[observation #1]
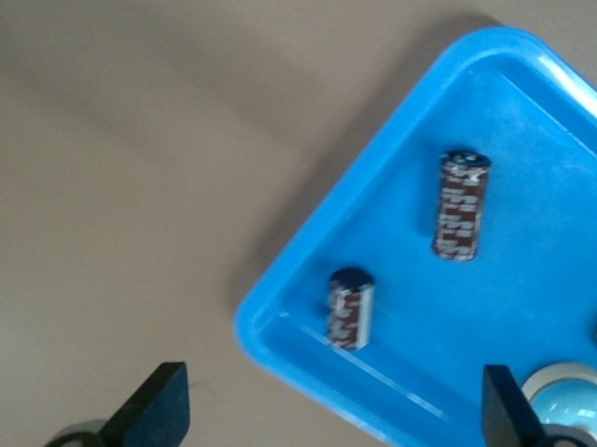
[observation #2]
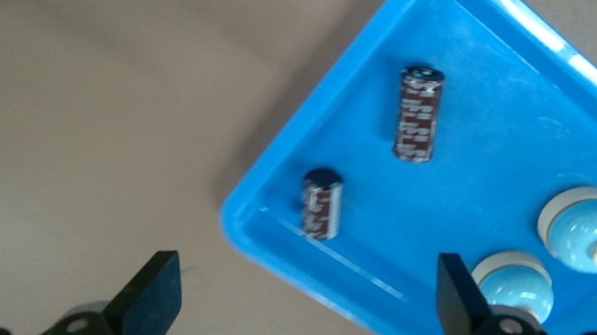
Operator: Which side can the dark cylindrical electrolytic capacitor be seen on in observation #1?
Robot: right
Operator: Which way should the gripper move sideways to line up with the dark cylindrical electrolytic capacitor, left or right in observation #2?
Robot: right
